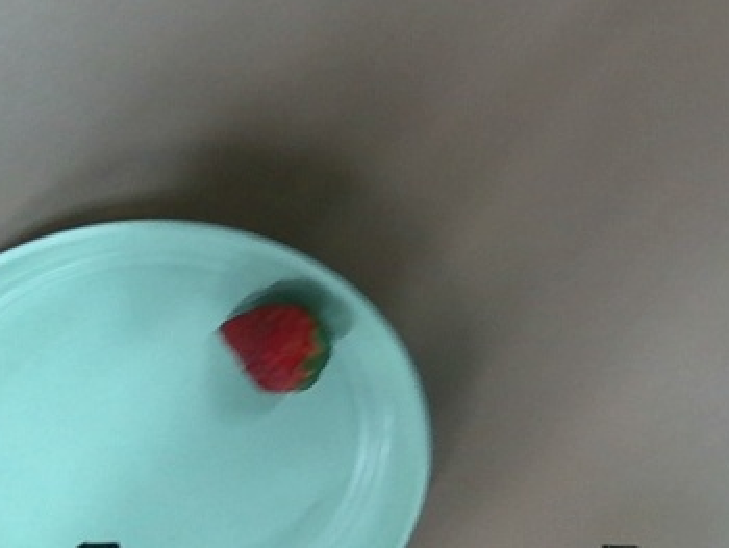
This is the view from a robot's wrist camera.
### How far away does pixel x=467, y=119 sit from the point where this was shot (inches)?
about 11.4in

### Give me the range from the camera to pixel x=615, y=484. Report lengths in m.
about 0.368m

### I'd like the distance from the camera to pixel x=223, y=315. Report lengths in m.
about 0.293m

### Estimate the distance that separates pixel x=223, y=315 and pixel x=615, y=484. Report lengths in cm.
about 20.0cm

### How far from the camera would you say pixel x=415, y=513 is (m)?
about 0.312m

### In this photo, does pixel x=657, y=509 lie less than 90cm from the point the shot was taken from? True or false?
true

